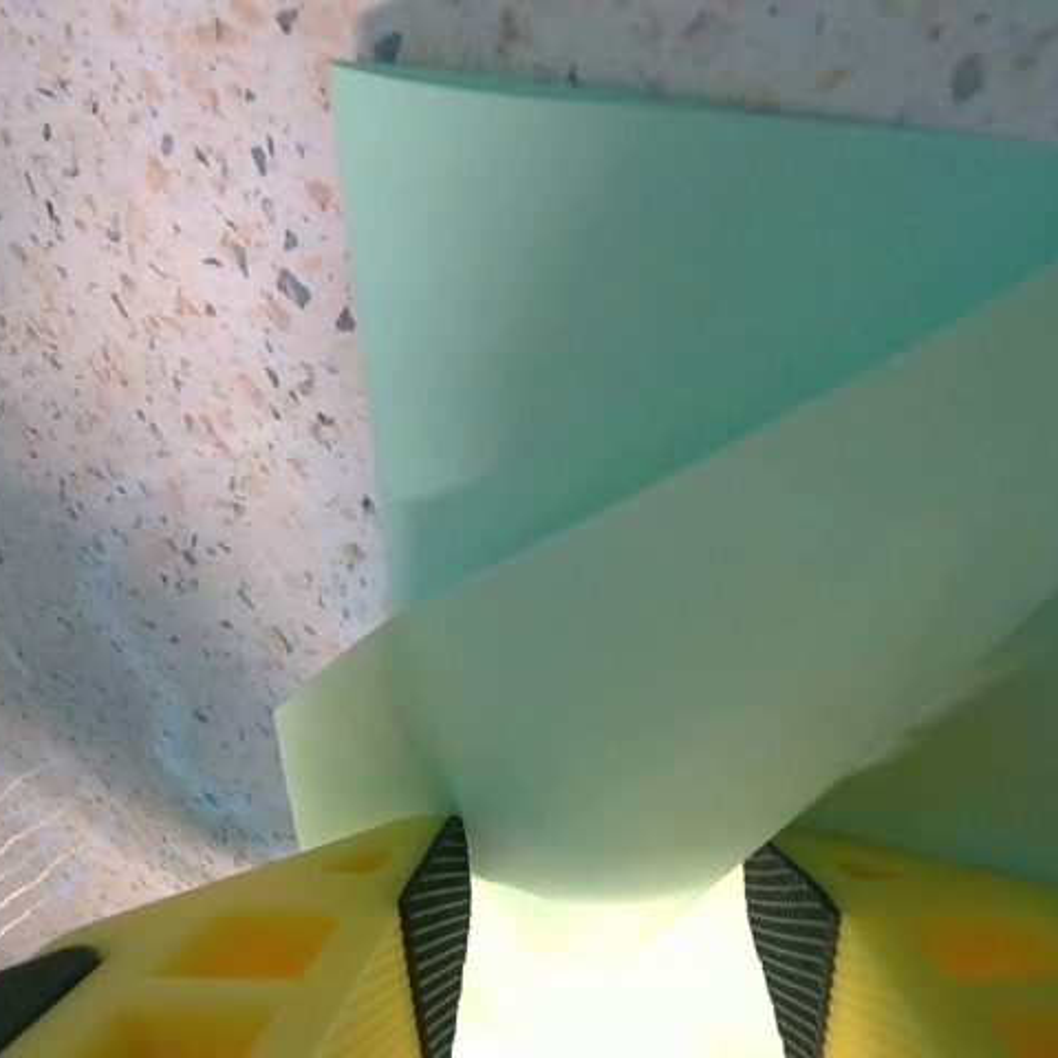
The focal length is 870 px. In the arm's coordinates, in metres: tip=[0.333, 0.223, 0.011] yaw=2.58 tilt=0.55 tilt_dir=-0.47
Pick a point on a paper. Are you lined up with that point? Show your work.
Paper: pixel (631, 695)
Going straight down, the gripper lands at: (620, 858)
Offset right in the image ≈ 0.001 m
Offset up in the image ≈ 0.023 m
Image right, in the arm's axes = (cos(yaw), sin(yaw)) = (cos(2.58), sin(2.58)) = (-0.846, 0.533)
Image up, in the arm's axes = (-sin(yaw), cos(yaw)) = (-0.533, -0.846)
Move = offset right × image right + offset up × image up = 0.001 × (-0.846, 0.533) + 0.023 × (-0.533, -0.846) = (-0.013, -0.019) m
Goal = tip + move = (0.333, 0.223) + (-0.013, -0.019) = (0.320, 0.204) m
Length of the move = √((-0.013)² + (-0.019)²) = 0.023 m
Lined up (within 0.02 m)? 0.023 ≥ 0.02, so no
